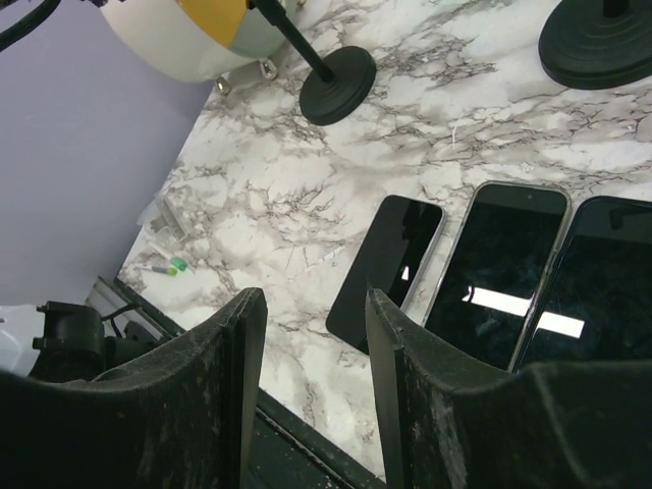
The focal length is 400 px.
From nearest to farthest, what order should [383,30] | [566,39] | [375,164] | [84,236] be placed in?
[566,39], [375,164], [383,30], [84,236]

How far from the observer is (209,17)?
51.4 centimetres

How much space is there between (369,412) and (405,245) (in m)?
0.146

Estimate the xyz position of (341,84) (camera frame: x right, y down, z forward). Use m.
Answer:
(0.015, -0.200, 0.488)

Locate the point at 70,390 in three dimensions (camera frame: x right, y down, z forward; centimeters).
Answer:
(-2.7, 1.5, 4.1)

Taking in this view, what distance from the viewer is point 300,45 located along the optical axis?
1.502 feet

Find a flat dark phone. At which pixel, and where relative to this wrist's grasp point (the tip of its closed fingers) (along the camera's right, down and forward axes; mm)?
(387,270), offset (58, 1, 212)

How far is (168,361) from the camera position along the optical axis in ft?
0.266

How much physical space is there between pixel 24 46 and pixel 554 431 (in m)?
0.805

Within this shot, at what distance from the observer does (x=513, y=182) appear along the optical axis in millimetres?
320

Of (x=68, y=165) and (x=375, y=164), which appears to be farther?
(x=68, y=165)

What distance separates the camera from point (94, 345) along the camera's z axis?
44.2cm

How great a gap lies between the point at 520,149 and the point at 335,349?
0.789 ft

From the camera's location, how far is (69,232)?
69.2 cm

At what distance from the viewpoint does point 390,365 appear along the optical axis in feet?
0.298

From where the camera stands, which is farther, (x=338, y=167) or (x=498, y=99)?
(x=338, y=167)

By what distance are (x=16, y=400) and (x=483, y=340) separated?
29.3 centimetres

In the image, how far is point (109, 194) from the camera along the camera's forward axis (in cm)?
72.2
